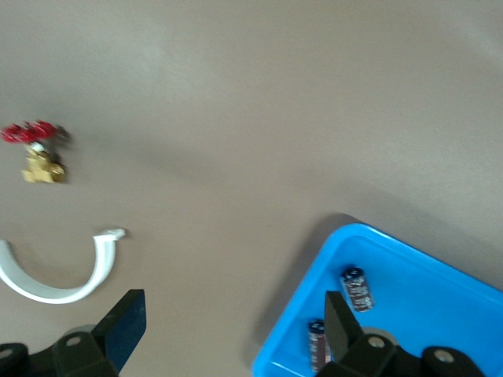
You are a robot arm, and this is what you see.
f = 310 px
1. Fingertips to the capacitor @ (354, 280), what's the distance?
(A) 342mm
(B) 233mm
B
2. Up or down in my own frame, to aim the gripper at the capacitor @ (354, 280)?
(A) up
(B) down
B
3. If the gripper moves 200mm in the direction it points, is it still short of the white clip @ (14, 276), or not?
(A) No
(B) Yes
B
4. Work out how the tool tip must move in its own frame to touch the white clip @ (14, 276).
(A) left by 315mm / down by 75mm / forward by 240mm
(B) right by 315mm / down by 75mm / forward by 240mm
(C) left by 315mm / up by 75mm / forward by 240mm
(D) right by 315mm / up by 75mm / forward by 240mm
A
